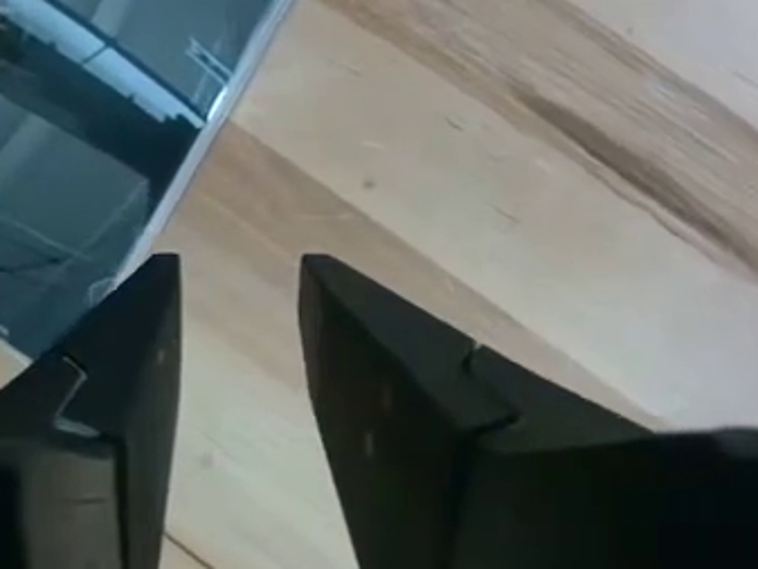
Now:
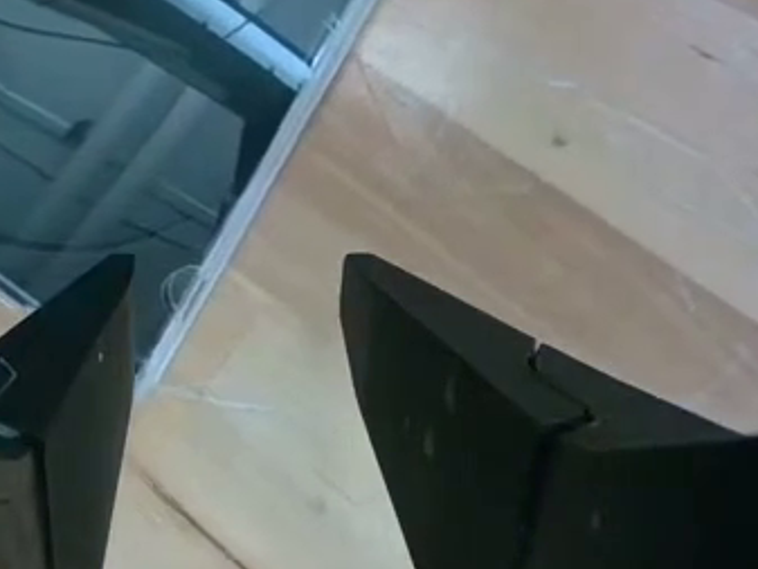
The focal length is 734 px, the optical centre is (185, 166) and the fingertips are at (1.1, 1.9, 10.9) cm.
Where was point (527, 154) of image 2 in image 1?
[347, 192]
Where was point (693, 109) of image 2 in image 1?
[450, 162]
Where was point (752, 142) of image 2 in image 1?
[485, 184]
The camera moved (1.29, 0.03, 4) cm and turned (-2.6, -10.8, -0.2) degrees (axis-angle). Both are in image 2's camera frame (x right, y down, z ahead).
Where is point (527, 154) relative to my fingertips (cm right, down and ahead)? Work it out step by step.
In image 1: (347, 192)
Lens distortion: small
Corrected for the turn = (347, 192) rotated by (2.6, 10.8, 0.2) degrees = (500, 160)
Parallax in x = 500 - 527 = -27 px
Pixels from centre = 500 - 185 = 315 px
Depth = (focal length * move right - pixels from centre * move ahead) / parallax = (734 * 1.29 - 315 * 4) / (-27) = (946.86 - 1260) / (-27) = -313.14 / (-27) = 11.6 cm
Right of the camera = (x - centre x) * depth / focal length = (527 - 185) * 11.6 / 734 = 5.4 cm
Down from the camera = (y - centre y) * depth / focal length = (154 - 166) * 11.6 / 734 = -0.2 cm
From the fingertips = (right, down, depth) - fingertips = (5.4, -0.2, 11.6) - (1.1, 1.9, 10.9) = (4.3, -2.1, 0.7) cm
Would closing now pinch that exact spot? maybe
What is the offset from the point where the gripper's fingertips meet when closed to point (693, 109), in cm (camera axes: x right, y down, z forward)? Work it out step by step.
In image 1: (450, 162)
Lens distortion: small
Corrected for the turn = (450, 162) rotated by (2.6, 10.8, 0.2) degrees = (621, 128)
Parallax in x = 621 - 693 = -72 px
Pixels from centre = 621 - 185 = 436 px
Depth = (focal length * move right - pixels from centre * move ahead) / parallax = (734 * 1.29 - 436 * 4) / (-72) = (946.86 - 1744) / (-72) = -797.14 / (-72) = 11.1 cm
Right of the camera = (x - centre x) * depth / focal length = (693 - 185) * 11.1 / 734 = 7.7 cm
Down from the camera = (y - centre y) * depth / focal length = (109 - 166) * 11.1 / 734 = -0.9 cm
From the fingertips = (right, down, depth) - fingertips = (7.7, -0.9, 11.1) - (1.1, 1.9, 10.9) = (6.6, -2.8, 0.2) cm
Would closing now pinch that exact spot? no
